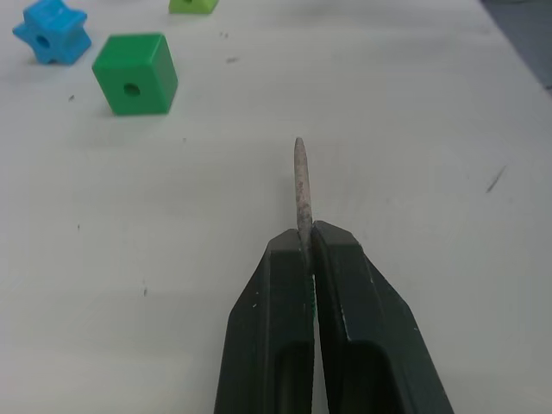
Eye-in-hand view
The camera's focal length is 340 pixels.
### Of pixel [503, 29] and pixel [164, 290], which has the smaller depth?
pixel [164, 290]

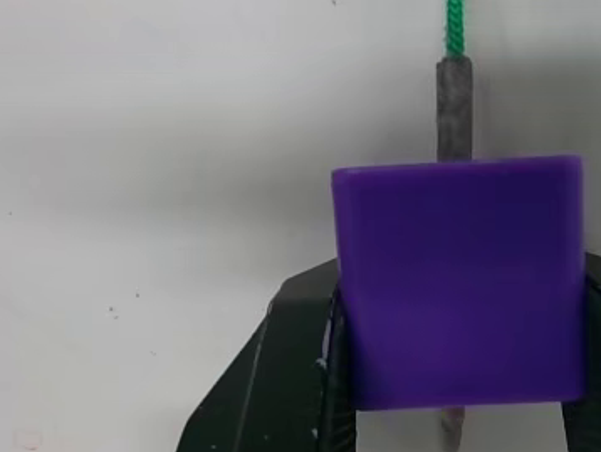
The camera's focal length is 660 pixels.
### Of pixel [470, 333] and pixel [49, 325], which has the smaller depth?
pixel [470, 333]

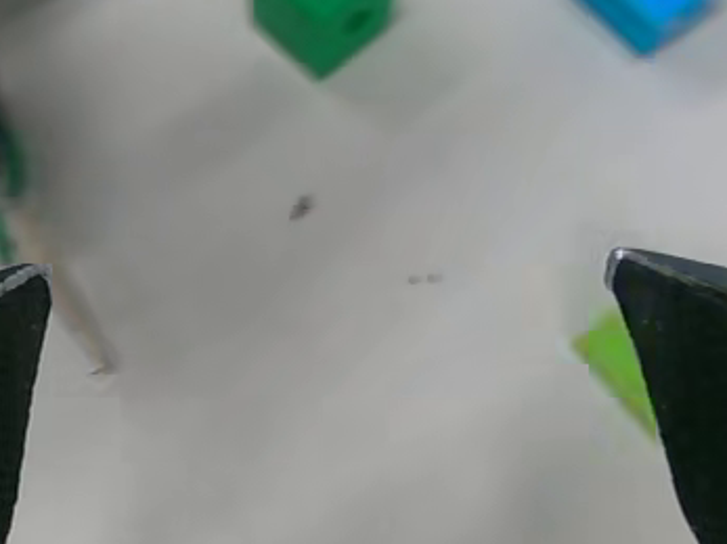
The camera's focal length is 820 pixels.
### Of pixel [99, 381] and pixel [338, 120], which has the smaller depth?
pixel [99, 381]

